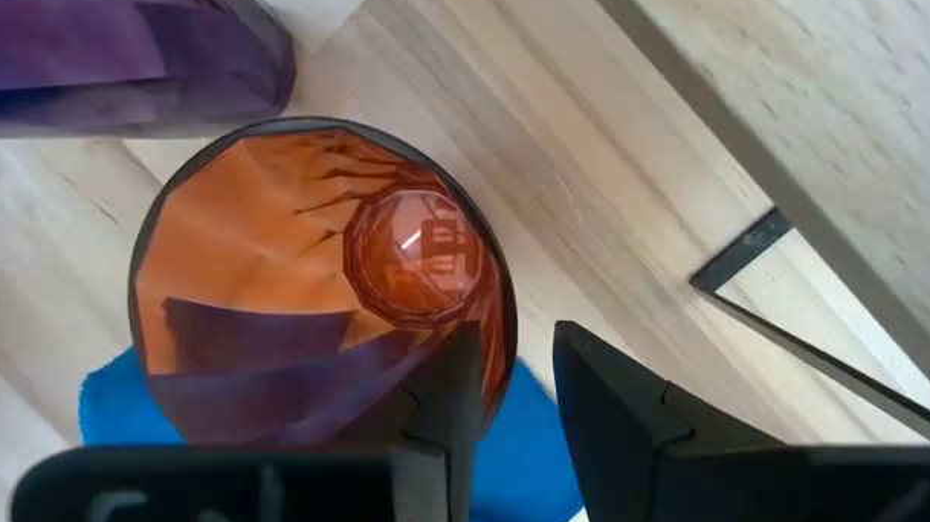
Q: How far forward, along the gripper's axis, is the black leg @ x=741, y=252 from the tips of the jaws in mm?
A: 92
Q: left or right to line up w/ the black leg @ x=741, y=252?
A: right
